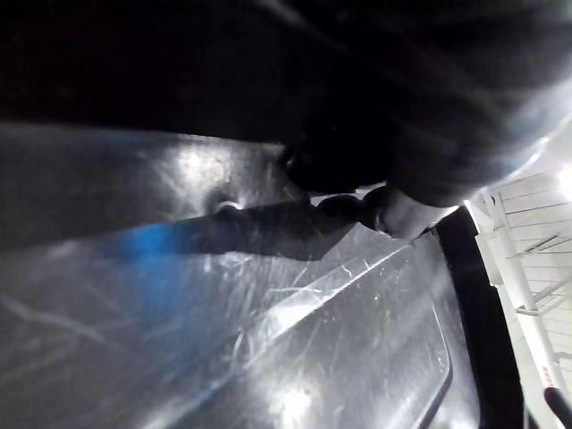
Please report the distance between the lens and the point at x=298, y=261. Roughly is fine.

It's 13 cm away.

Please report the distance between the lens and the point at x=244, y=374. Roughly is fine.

It's 13 cm away.

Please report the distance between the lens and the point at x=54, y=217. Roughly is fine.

It's 7 cm away.

